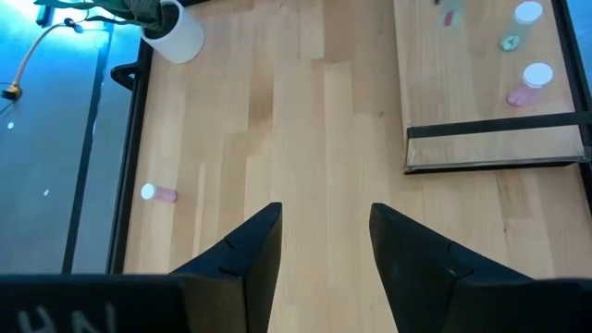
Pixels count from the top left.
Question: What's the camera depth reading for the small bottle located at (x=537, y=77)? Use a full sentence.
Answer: The small bottle located at (x=537, y=77) sits 32.0 centimeters from the camera.

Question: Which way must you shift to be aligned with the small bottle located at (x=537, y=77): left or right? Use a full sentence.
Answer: For alignment with the small bottle located at (x=537, y=77), the direction of travel is right.

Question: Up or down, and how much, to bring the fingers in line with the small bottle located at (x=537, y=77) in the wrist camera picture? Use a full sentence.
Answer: In the gripper frame, the vertical correction needed to align with the small bottle located at (x=537, y=77) is 4.0 centimeters up.

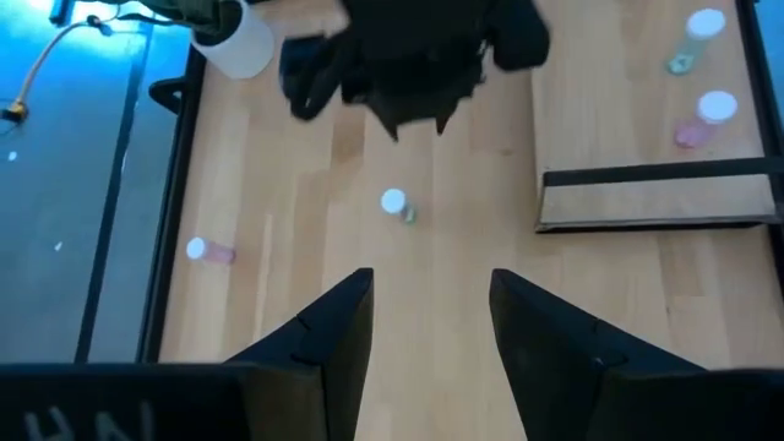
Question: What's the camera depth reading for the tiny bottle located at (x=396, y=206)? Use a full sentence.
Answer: The tiny bottle located at (x=396, y=206) sits 43.1 centimeters from the camera.

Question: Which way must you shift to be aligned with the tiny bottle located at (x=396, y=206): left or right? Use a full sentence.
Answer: For alignment with the tiny bottle located at (x=396, y=206), the direction of travel is left.

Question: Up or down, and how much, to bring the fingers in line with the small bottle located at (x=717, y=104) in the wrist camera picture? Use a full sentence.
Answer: In the gripper frame, the vertical correction needed to align with the small bottle located at (x=717, y=104) is 3.8 centimeters up.

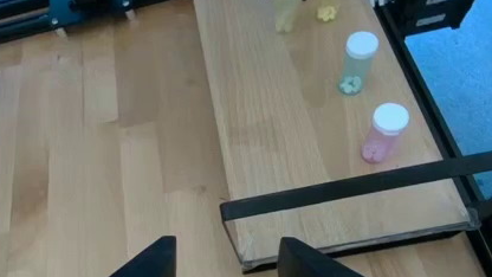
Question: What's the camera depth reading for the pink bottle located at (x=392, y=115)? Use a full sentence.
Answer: The pink bottle located at (x=392, y=115) sits 30.3 centimeters from the camera.

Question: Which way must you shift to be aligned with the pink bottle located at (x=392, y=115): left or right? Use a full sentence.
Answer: For alignment with the pink bottle located at (x=392, y=115), the direction of travel is right.

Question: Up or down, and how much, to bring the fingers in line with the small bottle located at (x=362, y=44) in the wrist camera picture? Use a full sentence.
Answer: In the gripper frame, the vertical correction needed to align with the small bottle located at (x=362, y=44) is 6.3 centimeters up.

